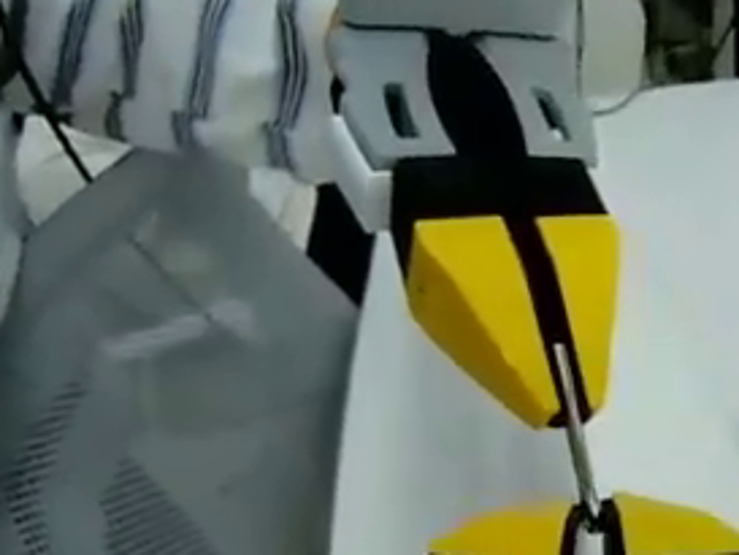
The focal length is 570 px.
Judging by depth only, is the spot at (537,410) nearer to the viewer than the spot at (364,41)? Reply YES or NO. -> YES
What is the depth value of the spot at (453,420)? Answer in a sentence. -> Relative to the camera, the spot at (453,420) sits at a depth of 270 mm.
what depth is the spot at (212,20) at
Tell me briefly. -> The depth of the spot at (212,20) is 249 mm.
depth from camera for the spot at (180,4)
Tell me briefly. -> The camera depth at the spot at (180,4) is 250 mm.
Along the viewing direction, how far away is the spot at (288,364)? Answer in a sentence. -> The camera sees the spot at (288,364) at a depth of 307 mm.
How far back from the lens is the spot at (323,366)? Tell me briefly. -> The spot at (323,366) sits 324 mm from the camera.
